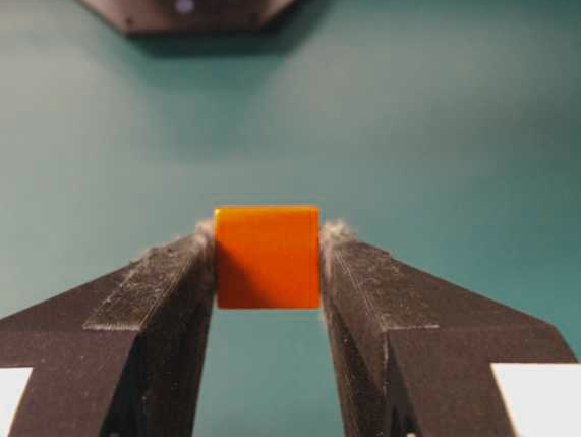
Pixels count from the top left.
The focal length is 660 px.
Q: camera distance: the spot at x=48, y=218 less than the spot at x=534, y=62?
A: yep
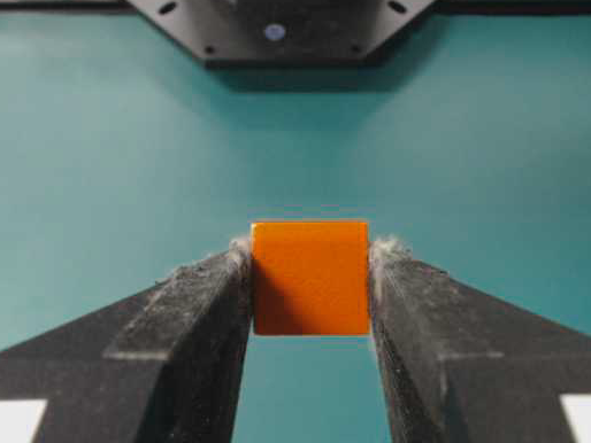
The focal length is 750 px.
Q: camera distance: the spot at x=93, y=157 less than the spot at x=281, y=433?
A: nope
